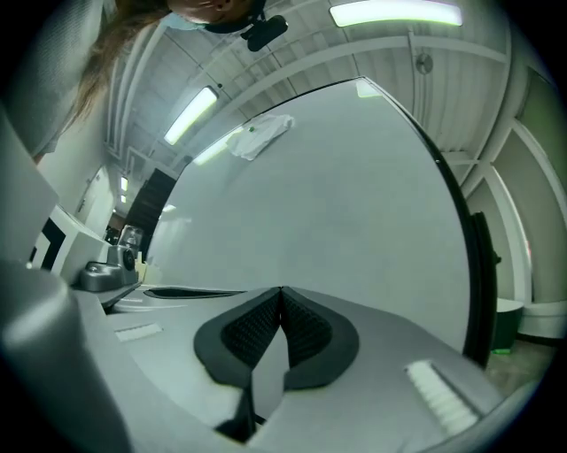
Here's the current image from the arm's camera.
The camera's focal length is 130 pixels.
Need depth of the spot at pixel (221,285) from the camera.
About 20.1 centimetres.

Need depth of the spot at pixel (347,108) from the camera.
About 23.2 centimetres.

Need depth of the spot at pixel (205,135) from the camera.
About 152.1 centimetres.

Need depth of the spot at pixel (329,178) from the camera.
About 18.6 centimetres.

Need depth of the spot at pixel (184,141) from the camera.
About 154.8 centimetres.

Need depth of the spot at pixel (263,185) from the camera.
About 25.1 centimetres.

